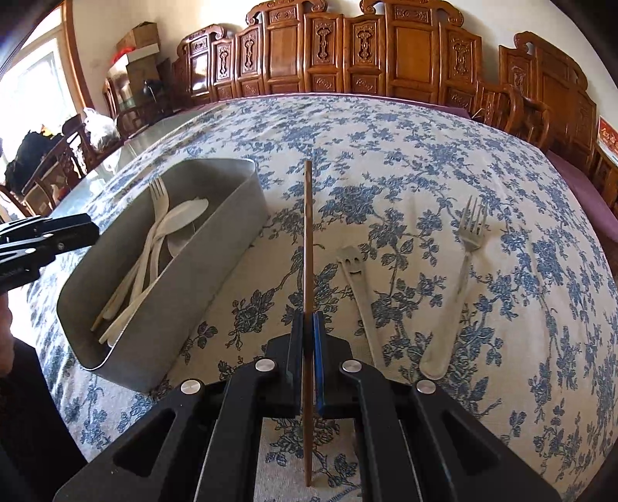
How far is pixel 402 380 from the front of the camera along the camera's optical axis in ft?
0.397

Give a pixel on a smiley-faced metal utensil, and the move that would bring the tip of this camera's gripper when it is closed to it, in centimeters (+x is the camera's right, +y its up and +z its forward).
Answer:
(352, 267), offset (3.2, 3.2, 4.6)

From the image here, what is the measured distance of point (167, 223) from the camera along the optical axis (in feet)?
0.617

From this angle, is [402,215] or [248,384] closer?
[248,384]

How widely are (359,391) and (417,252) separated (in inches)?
5.59

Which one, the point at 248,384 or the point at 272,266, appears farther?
the point at 272,266

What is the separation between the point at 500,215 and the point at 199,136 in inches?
21.89

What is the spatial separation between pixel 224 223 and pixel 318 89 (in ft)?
4.171

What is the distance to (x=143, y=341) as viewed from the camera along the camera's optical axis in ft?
0.365

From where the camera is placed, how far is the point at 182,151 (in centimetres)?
39.2

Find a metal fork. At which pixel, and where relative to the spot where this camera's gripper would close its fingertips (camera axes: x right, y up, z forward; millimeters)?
(469,232), offset (153, 63, 58)

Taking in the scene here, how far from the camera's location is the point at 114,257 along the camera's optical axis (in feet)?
0.584

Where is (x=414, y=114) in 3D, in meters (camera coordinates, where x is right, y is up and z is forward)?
(0.232, 0.318, 0.409)

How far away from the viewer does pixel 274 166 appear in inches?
11.40

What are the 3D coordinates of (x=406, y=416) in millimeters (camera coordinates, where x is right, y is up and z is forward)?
(34, -53, 63)

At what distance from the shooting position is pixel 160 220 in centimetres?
19.4

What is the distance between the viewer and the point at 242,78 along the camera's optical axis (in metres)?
1.145

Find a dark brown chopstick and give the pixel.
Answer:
(308, 232)

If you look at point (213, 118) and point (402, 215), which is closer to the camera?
point (402, 215)

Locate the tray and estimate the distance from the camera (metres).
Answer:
(216,247), 0.160 metres

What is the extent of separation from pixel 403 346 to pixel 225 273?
13.9 cm
